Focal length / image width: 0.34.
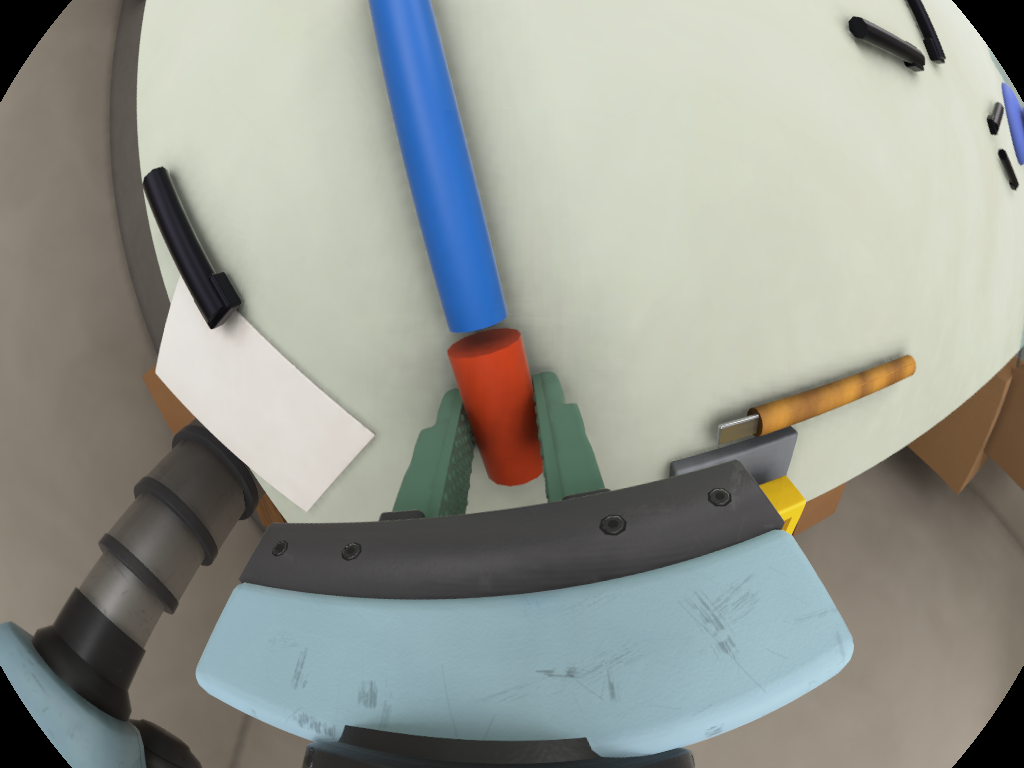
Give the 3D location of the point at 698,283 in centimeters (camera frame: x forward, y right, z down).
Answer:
(13.1, 7.9, -4.3)

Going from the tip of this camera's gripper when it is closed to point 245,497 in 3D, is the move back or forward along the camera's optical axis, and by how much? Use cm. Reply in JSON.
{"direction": "forward", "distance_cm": 21.6}

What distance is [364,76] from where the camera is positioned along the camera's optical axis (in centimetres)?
9.1

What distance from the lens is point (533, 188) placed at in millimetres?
115

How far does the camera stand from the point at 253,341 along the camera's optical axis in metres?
0.137

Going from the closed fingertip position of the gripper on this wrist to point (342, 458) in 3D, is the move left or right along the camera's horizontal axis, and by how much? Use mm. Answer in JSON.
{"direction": "left", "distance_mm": 85}

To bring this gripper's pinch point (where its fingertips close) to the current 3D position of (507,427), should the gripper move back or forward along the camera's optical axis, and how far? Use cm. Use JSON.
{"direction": "back", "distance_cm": 2.5}

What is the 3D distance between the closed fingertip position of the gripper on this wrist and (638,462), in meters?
0.079

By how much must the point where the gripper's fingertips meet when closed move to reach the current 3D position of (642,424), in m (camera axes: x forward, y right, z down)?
(0.009, 0.067, 0.012)

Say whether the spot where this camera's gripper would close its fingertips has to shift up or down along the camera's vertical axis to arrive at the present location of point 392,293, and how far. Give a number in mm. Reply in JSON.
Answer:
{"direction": "up", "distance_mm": 43}

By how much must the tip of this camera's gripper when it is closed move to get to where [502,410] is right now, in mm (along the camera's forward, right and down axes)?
(-28, 0, 2)

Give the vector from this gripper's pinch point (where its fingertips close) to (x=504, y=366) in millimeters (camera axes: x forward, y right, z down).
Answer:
(-34, 1, -13)

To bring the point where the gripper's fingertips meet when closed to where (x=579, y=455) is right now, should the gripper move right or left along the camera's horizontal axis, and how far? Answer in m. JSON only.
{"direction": "right", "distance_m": 0.022}

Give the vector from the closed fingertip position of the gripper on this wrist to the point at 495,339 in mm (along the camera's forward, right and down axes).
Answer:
(-26, -2, -23)

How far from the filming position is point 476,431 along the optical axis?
13.4cm

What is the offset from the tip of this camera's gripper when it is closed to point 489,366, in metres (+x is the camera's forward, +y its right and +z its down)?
(-0.036, -0.004, -0.013)

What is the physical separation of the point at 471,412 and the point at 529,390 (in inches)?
0.90

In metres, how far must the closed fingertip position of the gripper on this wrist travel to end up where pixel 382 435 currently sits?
0.063

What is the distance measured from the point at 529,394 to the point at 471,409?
0.022 meters

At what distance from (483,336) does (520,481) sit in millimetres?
60
